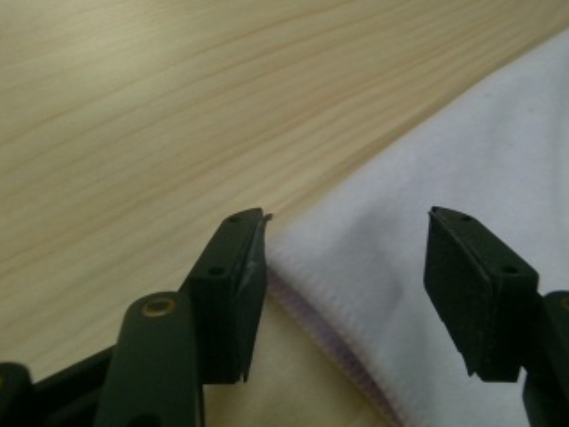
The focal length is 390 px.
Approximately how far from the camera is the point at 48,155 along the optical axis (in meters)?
0.138

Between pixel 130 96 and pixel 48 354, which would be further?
pixel 130 96

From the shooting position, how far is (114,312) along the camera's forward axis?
4.62 inches

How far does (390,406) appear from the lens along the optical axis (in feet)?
0.308

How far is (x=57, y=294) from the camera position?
4.63 inches

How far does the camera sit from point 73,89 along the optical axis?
15.3 cm

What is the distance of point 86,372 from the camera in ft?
0.210

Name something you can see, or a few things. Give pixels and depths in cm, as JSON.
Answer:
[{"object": "towel", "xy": [536, 161], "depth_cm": 16.8}]

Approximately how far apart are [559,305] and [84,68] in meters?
0.175

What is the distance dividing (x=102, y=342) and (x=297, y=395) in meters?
0.058

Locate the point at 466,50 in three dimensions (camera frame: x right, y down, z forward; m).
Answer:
(0.100, -0.090, 0.205)

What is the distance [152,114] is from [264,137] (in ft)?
0.144

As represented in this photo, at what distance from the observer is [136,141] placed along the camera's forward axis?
0.146 m

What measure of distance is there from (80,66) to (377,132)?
0.124 metres

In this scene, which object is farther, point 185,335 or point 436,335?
point 436,335

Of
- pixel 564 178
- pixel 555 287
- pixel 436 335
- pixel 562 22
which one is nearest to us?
pixel 436 335

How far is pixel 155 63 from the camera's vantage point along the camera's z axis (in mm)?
166

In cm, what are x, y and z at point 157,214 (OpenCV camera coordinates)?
(-4.3, 0.0, 13.4)
